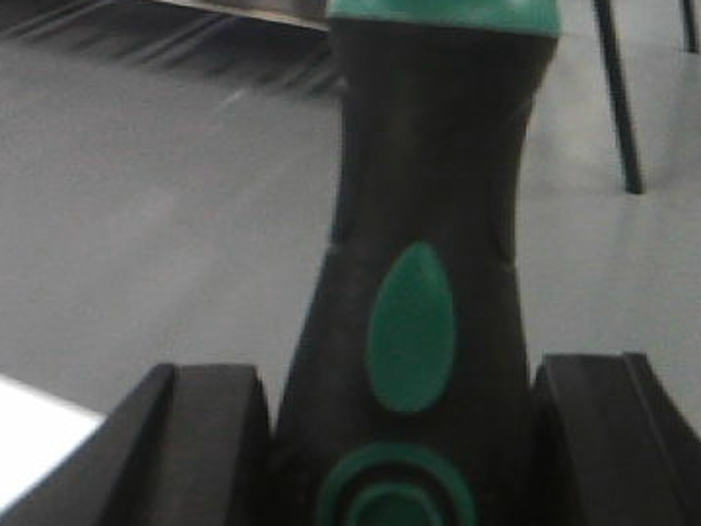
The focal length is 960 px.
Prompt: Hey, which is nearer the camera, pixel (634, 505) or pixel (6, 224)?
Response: pixel (634, 505)

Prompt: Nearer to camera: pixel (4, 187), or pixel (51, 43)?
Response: pixel (4, 187)

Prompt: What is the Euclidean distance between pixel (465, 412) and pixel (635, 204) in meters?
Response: 2.28 meters

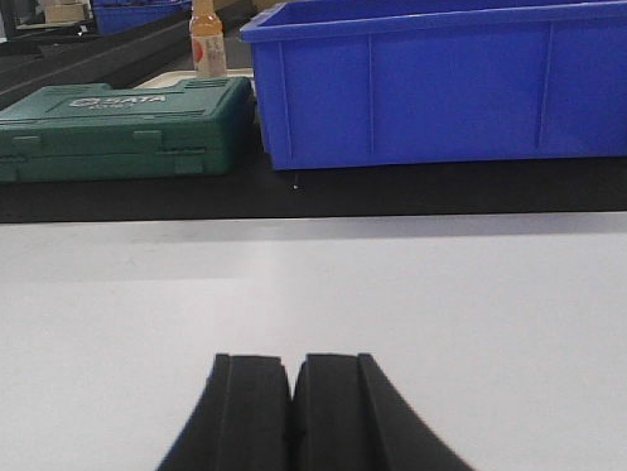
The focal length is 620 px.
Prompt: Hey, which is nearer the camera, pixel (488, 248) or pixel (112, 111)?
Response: pixel (488, 248)

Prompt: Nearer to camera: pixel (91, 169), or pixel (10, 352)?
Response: pixel (10, 352)

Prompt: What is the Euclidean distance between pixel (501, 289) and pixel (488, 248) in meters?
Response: 0.08 meters

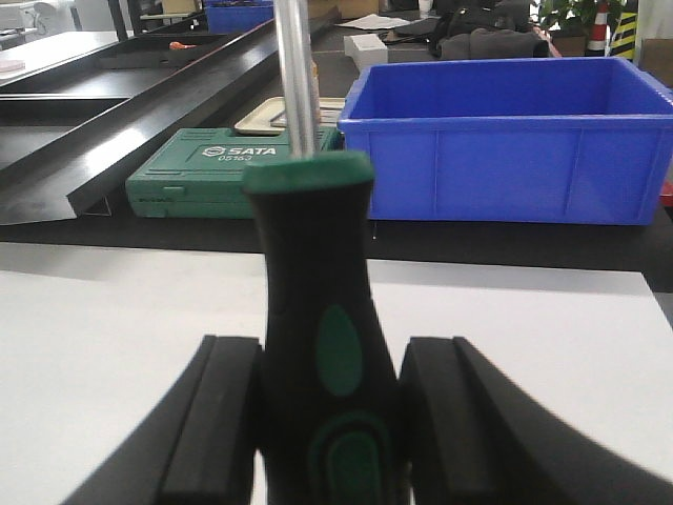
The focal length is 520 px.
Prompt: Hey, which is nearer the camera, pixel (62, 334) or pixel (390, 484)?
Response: pixel (390, 484)

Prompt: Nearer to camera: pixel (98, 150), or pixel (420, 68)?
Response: pixel (420, 68)

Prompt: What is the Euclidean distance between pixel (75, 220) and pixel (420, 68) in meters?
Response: 0.70 meters

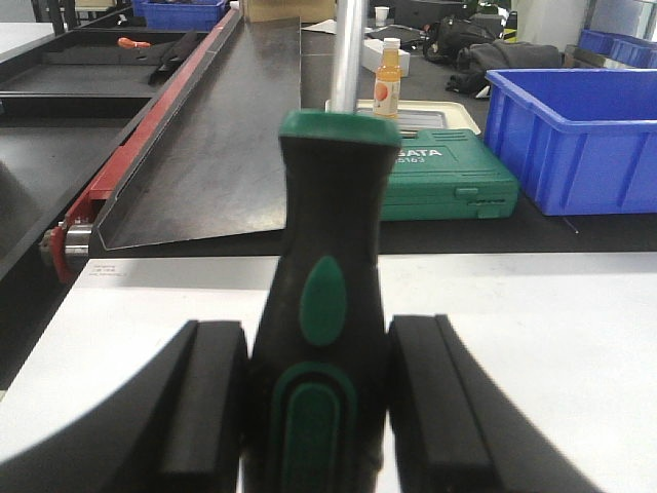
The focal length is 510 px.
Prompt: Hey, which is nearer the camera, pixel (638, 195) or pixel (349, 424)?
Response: pixel (349, 424)

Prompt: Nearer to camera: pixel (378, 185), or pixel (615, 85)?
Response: pixel (378, 185)

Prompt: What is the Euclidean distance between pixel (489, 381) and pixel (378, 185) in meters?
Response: 0.04 meters

